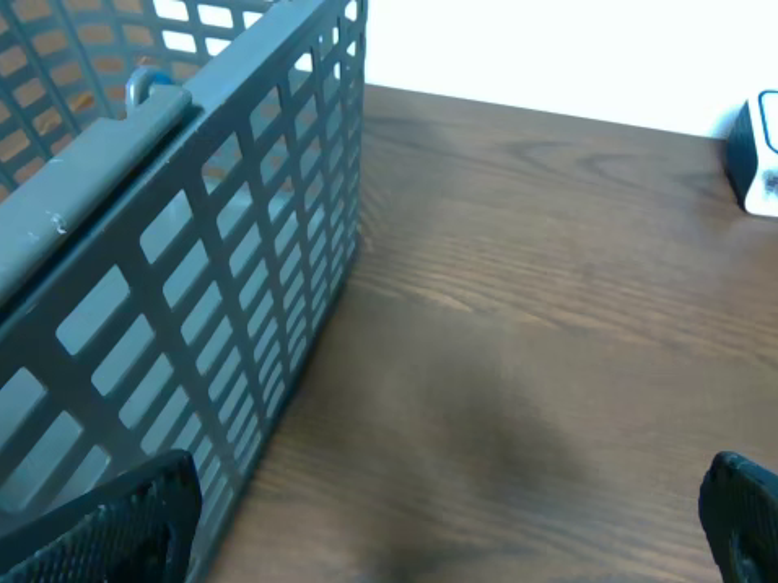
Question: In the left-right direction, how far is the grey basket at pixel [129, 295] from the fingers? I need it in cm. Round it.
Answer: 9 left

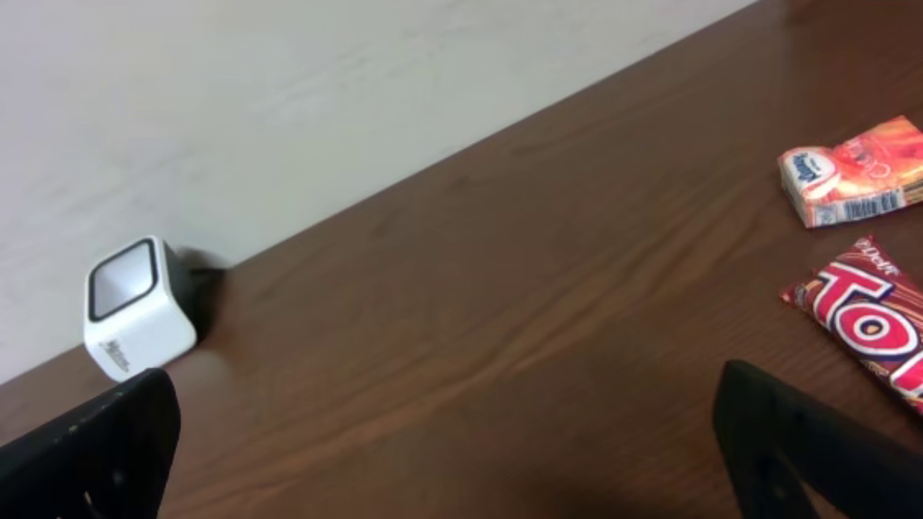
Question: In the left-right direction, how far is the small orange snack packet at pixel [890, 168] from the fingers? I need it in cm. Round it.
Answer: 25 right

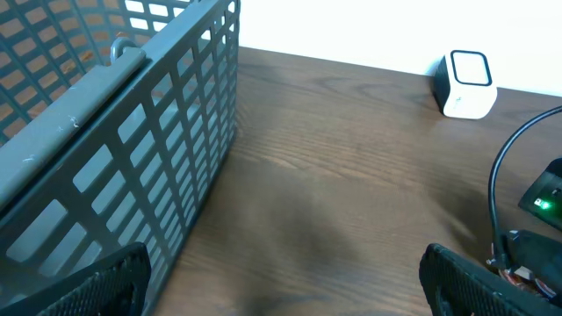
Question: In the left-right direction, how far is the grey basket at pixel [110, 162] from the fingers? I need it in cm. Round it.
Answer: 9 left

